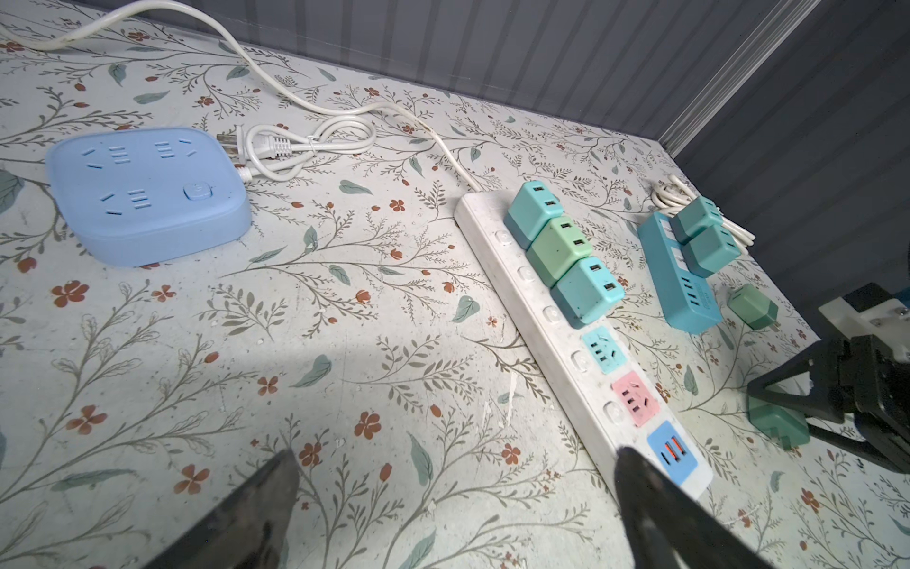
Would shifting the blue square socket block located at column 142, row 192 a little to the left in the picture bring it closer to the white power strip located at column 556, row 345 there?
=> no
To remove the pink socket located at column 635, row 399 from the shot by discarding one half, right or left, which half goes?
=> right
In standard image pixel coordinates, would the check x(the teal socket located at column 603, row 352) < x(the blue square socket block located at column 142, row 192) pass?
=> no
Which way should the teal socket located at column 603, row 352 slide to get closer to the centre of the photo, right or left?
=> left
